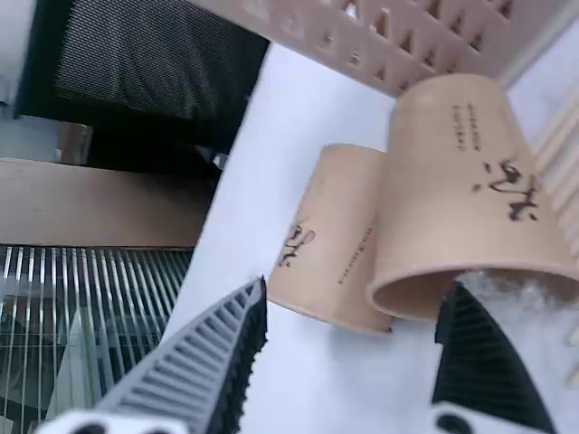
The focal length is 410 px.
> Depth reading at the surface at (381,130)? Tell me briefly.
It's about 263 millimetres away.
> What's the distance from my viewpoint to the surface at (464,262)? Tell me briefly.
Its depth is about 121 millimetres.
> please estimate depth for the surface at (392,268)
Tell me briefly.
Estimated at 137 millimetres.
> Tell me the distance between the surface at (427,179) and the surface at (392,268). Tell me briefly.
Around 35 millimetres, point to point.
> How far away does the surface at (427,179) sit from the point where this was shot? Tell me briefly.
I'd estimate 144 millimetres.
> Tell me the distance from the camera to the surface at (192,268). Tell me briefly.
The depth is 464 millimetres.
